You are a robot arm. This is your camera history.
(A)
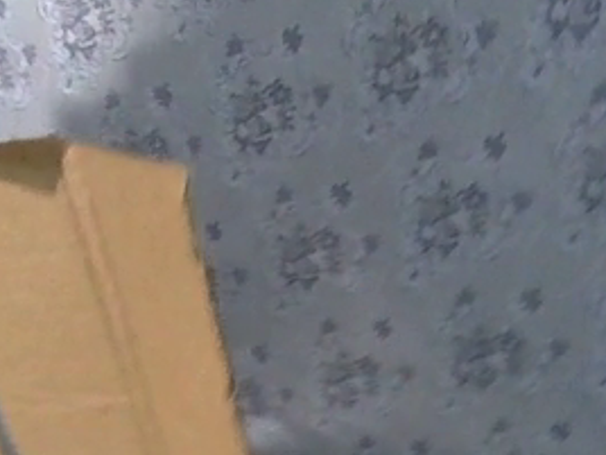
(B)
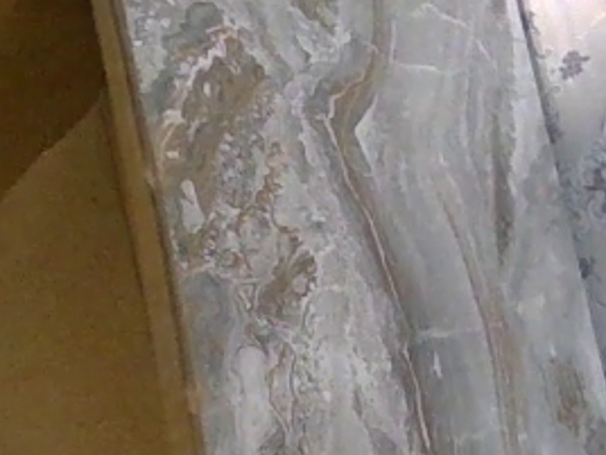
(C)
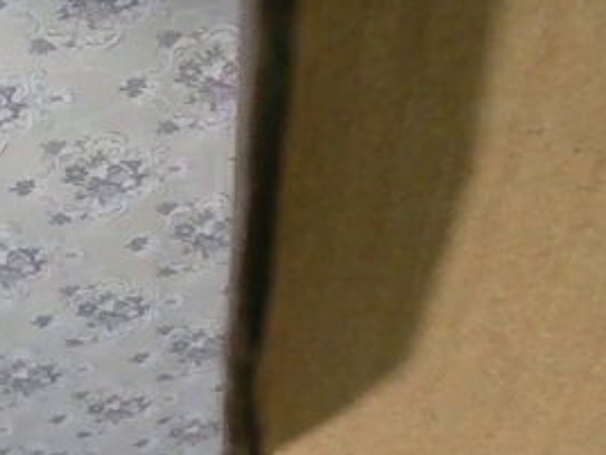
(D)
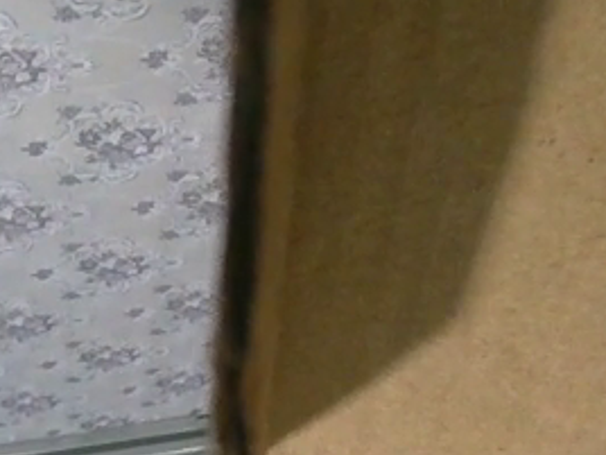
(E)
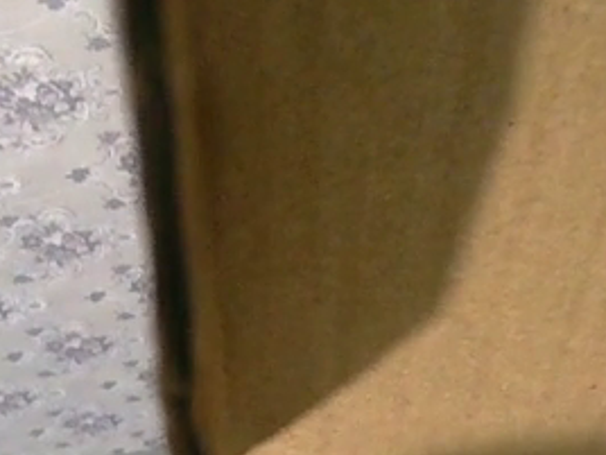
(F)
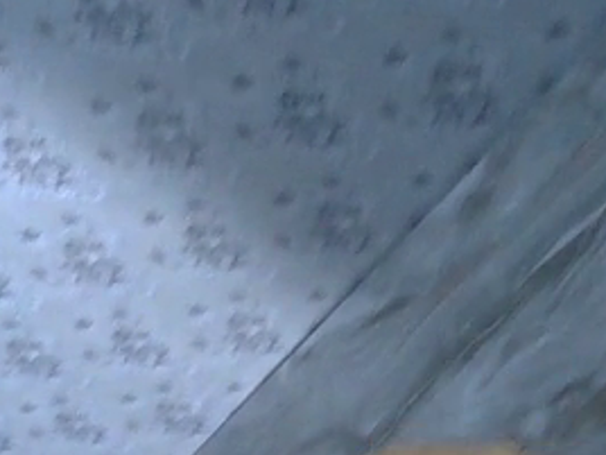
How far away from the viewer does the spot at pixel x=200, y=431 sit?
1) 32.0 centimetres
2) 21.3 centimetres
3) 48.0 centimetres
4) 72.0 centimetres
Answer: 4)
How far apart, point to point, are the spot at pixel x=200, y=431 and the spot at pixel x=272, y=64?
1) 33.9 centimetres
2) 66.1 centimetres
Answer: 1)
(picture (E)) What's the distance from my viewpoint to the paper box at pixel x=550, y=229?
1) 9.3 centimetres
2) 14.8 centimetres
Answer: 1)
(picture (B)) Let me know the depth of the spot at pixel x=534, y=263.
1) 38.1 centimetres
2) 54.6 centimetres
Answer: 1)
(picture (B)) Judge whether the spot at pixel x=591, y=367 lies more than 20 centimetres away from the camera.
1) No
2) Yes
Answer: 2)
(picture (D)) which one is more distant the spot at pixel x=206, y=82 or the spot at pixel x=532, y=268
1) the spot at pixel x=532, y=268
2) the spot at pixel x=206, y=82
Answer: 2)
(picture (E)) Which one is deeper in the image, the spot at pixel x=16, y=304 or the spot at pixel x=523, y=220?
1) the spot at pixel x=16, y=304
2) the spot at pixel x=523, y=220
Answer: 1)
